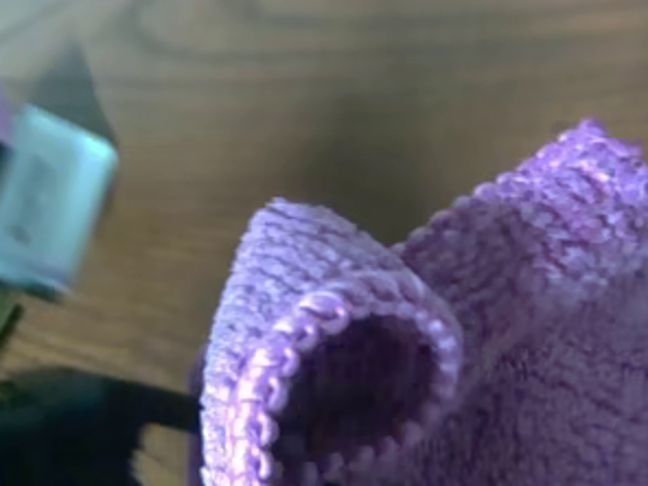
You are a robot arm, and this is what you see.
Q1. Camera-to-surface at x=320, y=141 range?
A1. approx. 0.28 meters

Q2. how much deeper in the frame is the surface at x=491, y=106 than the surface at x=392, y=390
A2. approx. 0.15 meters

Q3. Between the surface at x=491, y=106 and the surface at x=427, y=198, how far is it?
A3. approx. 0.04 meters

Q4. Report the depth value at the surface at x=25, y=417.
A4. approx. 0.14 meters

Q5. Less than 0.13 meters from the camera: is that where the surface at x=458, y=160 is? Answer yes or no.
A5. no

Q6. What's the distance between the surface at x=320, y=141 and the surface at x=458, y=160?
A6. approx. 0.06 meters

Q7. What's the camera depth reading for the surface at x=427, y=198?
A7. approx. 0.24 meters

